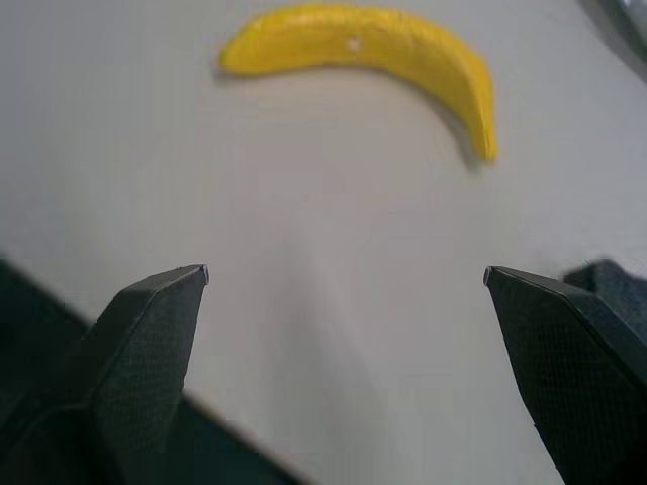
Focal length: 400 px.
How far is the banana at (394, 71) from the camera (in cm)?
21.0
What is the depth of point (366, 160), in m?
0.209
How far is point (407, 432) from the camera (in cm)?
14.5
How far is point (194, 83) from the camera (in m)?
0.211
